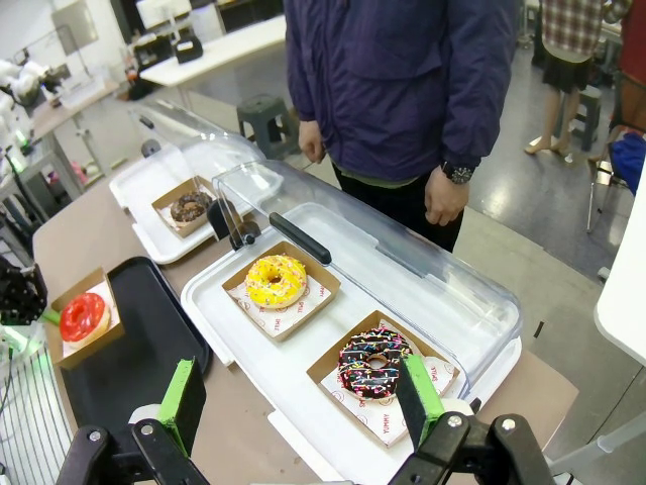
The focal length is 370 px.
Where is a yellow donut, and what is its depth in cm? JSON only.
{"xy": [277, 278], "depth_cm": 56.4}
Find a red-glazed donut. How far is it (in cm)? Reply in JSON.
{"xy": [86, 313], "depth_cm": 45.9}
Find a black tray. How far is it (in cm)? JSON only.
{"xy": [126, 376], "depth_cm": 50.2}
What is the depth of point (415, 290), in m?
0.53
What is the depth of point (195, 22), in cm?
335.4
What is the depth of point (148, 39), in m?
3.26
